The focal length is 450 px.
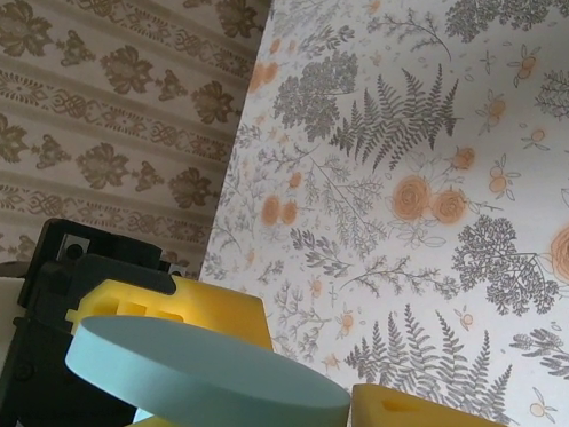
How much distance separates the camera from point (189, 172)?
2.402 feet

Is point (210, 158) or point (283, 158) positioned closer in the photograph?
point (283, 158)

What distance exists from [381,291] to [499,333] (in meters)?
0.11

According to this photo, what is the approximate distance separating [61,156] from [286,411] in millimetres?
647

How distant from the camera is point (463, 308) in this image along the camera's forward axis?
1.079 feet

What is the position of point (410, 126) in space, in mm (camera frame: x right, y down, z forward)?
(115, -79, 408)

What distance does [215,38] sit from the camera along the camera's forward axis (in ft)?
2.35

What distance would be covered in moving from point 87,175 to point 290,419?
0.65 m

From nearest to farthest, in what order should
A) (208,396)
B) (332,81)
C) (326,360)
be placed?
1. (208,396)
2. (326,360)
3. (332,81)

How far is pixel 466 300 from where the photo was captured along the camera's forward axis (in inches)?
12.90

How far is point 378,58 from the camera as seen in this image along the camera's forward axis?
1.513 ft

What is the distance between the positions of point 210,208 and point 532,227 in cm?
54.9

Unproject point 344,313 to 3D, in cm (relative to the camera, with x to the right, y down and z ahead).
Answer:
(5.8, 9.7, 42.8)

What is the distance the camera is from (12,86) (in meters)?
0.58

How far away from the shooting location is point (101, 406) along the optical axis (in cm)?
16.4

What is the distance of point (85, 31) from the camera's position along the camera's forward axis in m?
0.62

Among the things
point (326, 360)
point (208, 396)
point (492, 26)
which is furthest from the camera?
point (326, 360)

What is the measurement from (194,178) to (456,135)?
470 millimetres

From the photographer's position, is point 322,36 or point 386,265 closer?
point 386,265

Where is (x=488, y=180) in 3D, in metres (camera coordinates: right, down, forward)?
(0.154, -0.025, 0.334)

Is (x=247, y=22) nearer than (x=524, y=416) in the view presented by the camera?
No

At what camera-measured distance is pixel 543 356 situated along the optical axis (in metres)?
0.28

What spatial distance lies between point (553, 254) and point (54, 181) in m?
0.61
